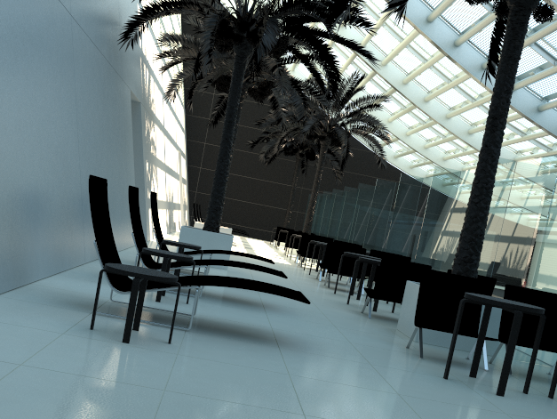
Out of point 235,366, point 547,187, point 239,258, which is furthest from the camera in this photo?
point 239,258

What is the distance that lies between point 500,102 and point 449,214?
5.40 m

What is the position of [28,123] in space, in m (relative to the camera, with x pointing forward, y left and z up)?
(7.97, 2.53, 0.86)

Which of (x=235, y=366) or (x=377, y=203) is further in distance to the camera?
(x=377, y=203)

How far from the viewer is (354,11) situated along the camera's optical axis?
51.7 feet

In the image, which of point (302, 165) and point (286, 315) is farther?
point (302, 165)

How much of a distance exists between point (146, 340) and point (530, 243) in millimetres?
6647

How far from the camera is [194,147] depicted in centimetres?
3959

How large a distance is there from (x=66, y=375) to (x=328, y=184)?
118 feet

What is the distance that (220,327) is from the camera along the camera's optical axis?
7.15 meters

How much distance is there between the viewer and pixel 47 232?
8.48 meters

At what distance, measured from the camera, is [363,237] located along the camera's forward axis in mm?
23252

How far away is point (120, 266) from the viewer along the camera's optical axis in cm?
582

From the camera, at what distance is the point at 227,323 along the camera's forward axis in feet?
24.7

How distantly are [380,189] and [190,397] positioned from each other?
54.1 ft

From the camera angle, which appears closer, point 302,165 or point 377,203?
point 377,203

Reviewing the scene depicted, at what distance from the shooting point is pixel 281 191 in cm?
3987

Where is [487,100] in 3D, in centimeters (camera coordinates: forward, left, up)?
(2337, -611, 312)

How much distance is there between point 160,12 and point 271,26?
90.9 inches

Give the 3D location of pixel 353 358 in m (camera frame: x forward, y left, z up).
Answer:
(6.87, -0.67, -1.33)

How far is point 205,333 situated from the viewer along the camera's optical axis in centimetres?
667

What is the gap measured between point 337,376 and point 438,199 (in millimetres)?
9416

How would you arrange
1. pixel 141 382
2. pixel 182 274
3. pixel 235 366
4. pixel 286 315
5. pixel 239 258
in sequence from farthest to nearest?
pixel 239 258 > pixel 182 274 > pixel 286 315 > pixel 235 366 > pixel 141 382
